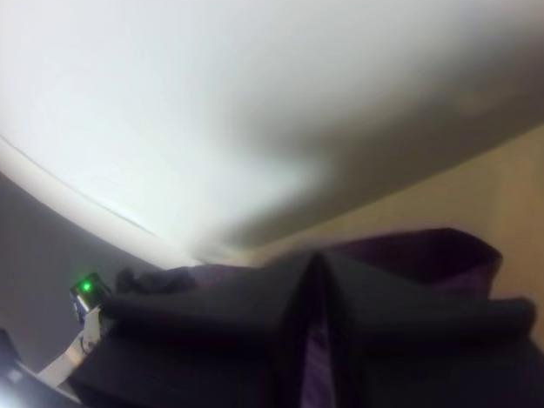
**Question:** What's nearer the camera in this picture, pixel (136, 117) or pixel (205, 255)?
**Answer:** pixel (136, 117)

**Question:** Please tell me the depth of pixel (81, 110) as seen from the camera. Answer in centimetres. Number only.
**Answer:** 58.1

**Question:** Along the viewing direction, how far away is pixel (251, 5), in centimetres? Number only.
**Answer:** 32.0

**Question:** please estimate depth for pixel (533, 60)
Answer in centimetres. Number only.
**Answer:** 26.5

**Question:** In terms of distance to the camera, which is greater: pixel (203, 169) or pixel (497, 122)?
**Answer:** pixel (203, 169)

